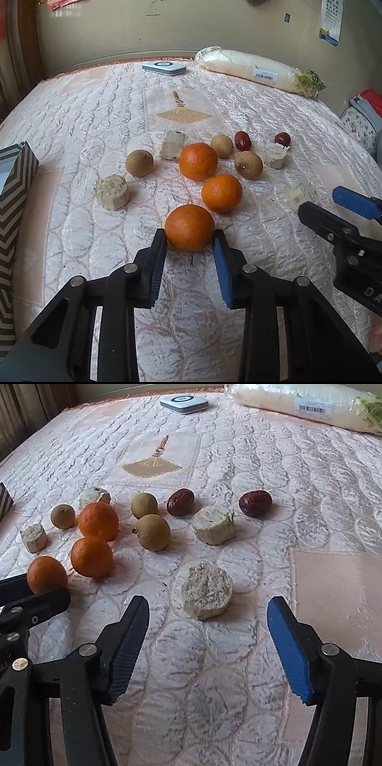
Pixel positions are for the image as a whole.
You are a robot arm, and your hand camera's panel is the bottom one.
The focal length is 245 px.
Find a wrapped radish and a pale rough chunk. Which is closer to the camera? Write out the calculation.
Wrapped radish: pixel (313, 403), depth ≈ 29.6 cm
Pale rough chunk: pixel (206, 589), depth ≈ 13.8 cm
Depths: 13.8 < 29.6
Closer to the camera: pale rough chunk
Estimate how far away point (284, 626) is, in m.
0.093
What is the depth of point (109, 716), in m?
0.105
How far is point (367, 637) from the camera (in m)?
0.119
